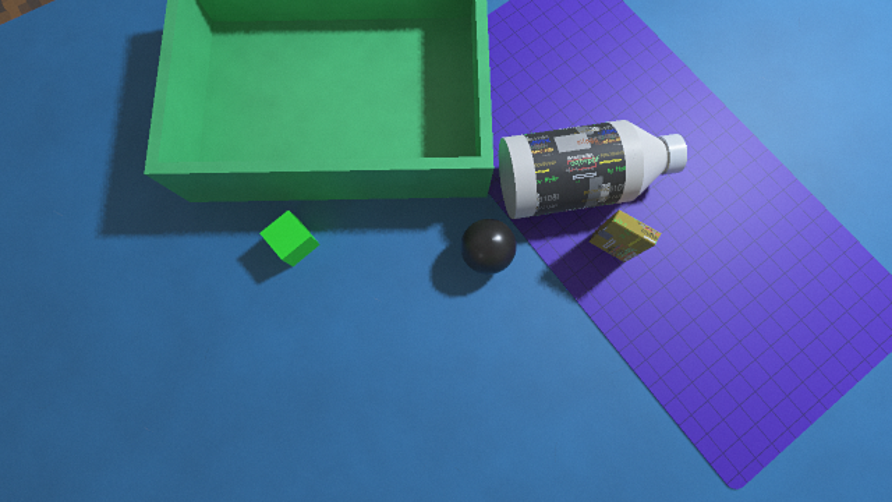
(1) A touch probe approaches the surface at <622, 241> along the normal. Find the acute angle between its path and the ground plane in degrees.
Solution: roughly 0 deg
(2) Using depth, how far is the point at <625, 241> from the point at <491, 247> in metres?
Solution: roughly 0.098m
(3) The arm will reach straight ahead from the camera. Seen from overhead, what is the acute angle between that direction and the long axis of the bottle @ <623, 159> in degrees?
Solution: roughly 82 deg
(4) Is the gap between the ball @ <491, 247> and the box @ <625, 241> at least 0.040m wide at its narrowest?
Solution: yes
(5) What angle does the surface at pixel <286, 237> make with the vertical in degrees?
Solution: roughly 90 deg
